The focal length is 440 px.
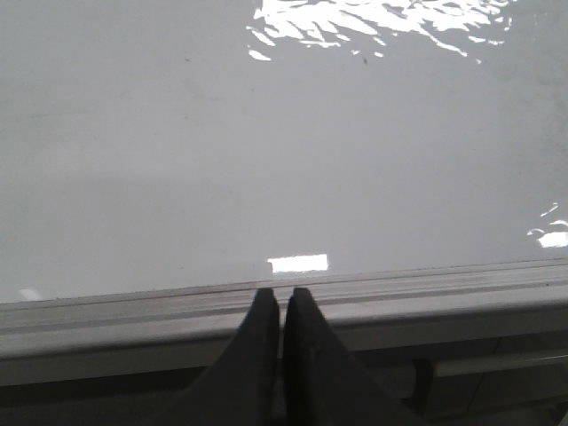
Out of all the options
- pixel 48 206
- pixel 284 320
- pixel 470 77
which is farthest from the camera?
pixel 470 77

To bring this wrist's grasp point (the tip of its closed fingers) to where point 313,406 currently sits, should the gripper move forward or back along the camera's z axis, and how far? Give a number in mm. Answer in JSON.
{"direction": "back", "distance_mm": 51}

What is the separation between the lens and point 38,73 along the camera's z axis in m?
0.178

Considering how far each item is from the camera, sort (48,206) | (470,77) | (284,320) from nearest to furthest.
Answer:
1. (284,320)
2. (48,206)
3. (470,77)

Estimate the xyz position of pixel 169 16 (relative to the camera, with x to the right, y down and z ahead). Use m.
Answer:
(-0.048, -0.076, 0.186)

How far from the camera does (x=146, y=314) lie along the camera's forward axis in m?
0.166

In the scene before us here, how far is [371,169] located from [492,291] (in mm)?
71

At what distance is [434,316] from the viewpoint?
0.580 feet

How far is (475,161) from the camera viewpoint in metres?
0.196

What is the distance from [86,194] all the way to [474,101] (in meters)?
0.172

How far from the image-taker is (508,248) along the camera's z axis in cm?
19.4

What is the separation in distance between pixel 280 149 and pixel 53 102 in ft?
0.306

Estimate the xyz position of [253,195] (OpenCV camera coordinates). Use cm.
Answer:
(-1.3, 0.0, 18.3)

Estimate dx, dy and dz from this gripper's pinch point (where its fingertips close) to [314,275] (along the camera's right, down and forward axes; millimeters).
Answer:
(13, 1, 67)

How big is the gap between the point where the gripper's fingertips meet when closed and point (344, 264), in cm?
7.3

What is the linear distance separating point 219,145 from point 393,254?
0.087 m

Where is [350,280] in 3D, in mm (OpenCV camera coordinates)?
(27, 36, 182)

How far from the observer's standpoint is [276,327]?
91mm

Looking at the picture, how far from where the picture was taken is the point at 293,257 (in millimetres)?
183

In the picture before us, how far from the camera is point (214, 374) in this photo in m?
0.074

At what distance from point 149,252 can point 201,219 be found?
2.4cm

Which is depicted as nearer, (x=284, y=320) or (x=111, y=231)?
(x=284, y=320)

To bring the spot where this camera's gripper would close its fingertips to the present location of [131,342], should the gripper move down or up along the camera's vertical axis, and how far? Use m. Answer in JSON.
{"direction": "down", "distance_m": 0.021}

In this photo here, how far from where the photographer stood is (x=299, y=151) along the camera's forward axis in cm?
18.7

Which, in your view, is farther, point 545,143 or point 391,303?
point 545,143

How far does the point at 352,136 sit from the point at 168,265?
95 millimetres
